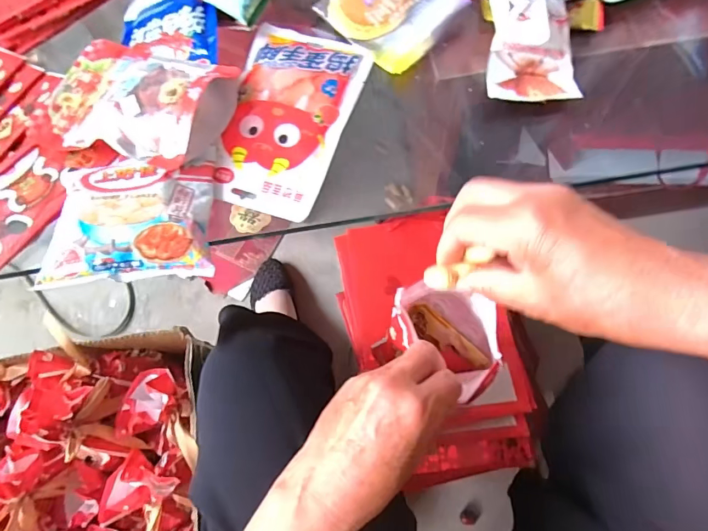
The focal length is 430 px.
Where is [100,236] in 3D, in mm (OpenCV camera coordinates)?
(-182, -21, 307)

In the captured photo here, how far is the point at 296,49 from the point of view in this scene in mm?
401

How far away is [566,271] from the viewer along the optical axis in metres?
0.208

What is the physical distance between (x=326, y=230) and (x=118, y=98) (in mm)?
534

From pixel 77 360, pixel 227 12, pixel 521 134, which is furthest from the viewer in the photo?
pixel 521 134

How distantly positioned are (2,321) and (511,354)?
1.011m

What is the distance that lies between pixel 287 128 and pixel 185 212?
0.114 meters

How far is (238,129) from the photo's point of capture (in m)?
0.376

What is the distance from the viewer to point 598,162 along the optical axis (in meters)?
0.691

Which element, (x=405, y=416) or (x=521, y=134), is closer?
(x=405, y=416)

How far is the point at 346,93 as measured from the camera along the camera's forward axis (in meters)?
0.382

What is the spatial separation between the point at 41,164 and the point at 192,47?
170 millimetres

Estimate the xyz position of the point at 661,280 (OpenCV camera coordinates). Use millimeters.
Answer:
(138, 7, 192)

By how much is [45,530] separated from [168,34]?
52.5cm

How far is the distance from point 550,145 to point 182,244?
0.651 metres

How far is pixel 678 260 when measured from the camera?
19.7 cm

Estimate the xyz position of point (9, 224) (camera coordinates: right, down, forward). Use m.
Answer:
(-0.284, -0.034, 0.353)

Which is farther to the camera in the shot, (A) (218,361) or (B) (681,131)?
(B) (681,131)

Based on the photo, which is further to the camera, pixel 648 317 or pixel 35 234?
pixel 35 234

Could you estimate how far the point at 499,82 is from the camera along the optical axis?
1.186 ft

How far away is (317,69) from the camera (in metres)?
0.390

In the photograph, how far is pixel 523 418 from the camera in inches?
20.23

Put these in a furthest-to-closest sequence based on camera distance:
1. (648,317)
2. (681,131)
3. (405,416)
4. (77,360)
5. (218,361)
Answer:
(681,131) → (77,360) → (218,361) → (405,416) → (648,317)
